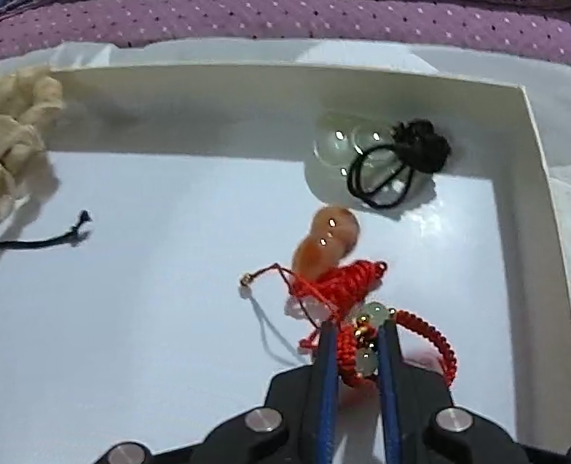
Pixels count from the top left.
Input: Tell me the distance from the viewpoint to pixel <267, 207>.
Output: 17.2 centimeters.
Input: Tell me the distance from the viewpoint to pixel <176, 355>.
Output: 14.5 centimeters.
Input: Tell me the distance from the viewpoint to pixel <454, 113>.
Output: 16.3 centimeters.
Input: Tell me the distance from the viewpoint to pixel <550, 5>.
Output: 63.5 centimeters.
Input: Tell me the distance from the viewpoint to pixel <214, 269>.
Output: 16.0 centimeters.
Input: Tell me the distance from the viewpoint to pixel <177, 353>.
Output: 14.5 centimeters.
